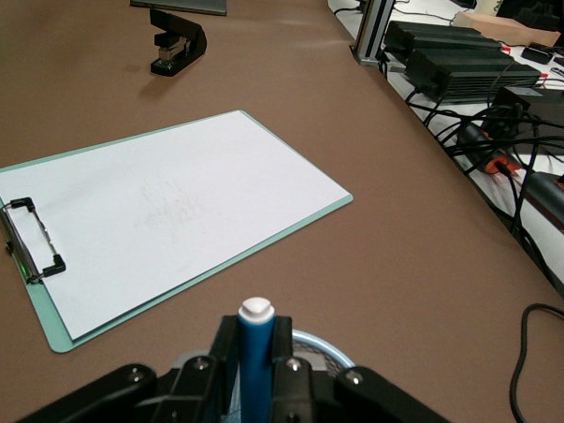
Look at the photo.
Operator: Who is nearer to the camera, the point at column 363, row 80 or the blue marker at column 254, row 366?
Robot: Closer: the blue marker at column 254, row 366
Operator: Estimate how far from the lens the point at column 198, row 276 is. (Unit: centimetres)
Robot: The camera is 30 centimetres from the point at column 198, row 276.
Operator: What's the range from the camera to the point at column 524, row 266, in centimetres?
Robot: Depth: 37 centimetres.
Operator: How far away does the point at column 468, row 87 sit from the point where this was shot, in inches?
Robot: 26 inches or so.
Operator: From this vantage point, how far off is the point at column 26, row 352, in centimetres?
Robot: The point at column 26, row 352 sits about 24 centimetres away.
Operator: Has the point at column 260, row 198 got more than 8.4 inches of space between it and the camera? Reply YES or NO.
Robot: YES.
